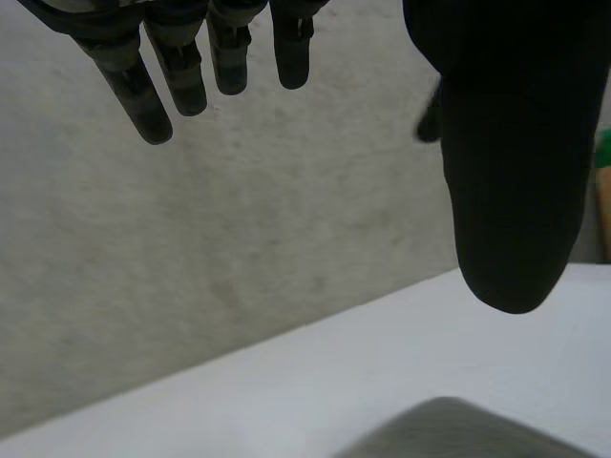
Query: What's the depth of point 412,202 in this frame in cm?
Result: 83.6
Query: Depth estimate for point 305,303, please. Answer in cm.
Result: 71.2
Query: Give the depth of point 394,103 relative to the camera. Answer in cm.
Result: 82.1
